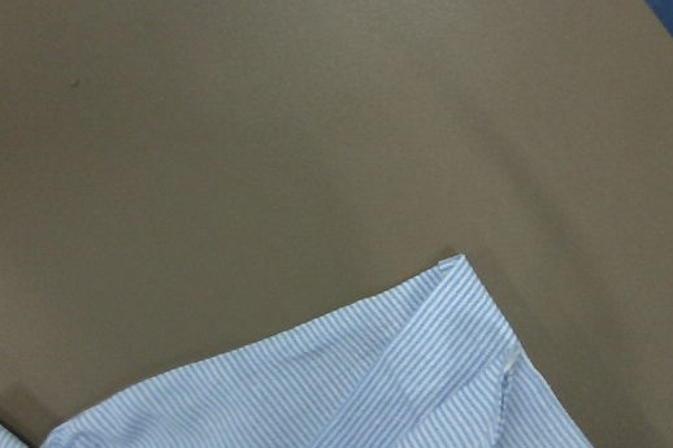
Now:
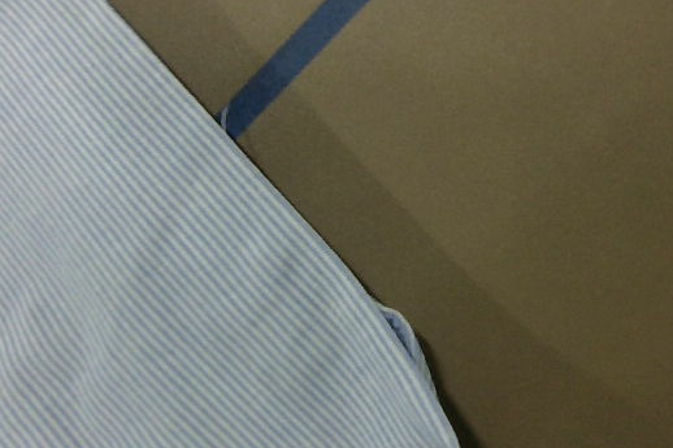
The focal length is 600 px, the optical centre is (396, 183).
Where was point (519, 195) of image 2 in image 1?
out of view
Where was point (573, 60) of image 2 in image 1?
out of view
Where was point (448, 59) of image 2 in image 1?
out of view
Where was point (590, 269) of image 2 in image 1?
out of view
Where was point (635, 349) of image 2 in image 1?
out of view
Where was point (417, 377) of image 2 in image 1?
out of view
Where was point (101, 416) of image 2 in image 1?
out of view
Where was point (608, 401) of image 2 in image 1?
out of view
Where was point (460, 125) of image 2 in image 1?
out of view
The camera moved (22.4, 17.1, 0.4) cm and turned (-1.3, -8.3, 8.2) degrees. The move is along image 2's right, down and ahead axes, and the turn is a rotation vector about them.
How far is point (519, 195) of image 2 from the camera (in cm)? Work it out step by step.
Same point in image 1: out of view, so can't triangulate
Depth ≈ 18.1 cm
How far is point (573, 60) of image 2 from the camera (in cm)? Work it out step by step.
Same point in image 1: out of view, so can't triangulate
Depth ≈ 17.8 cm
